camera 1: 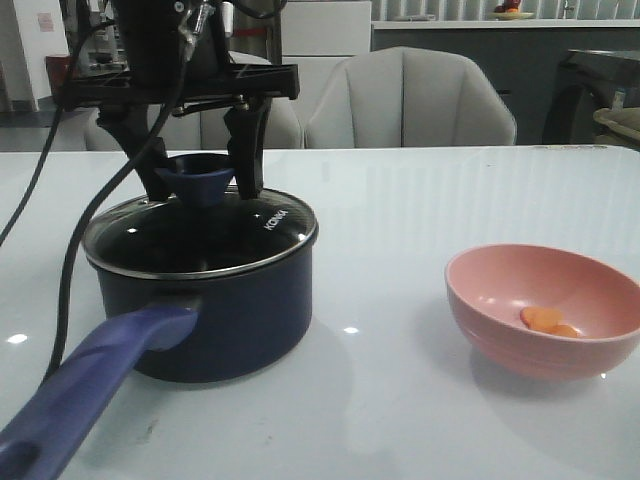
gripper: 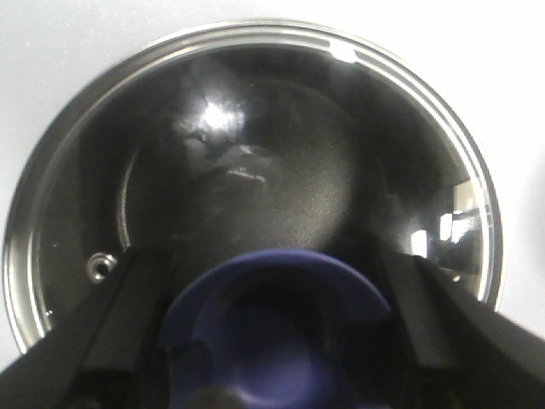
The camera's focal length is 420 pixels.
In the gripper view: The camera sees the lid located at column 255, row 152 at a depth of 0.219 m.
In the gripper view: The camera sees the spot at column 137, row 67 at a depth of 0.128 m.
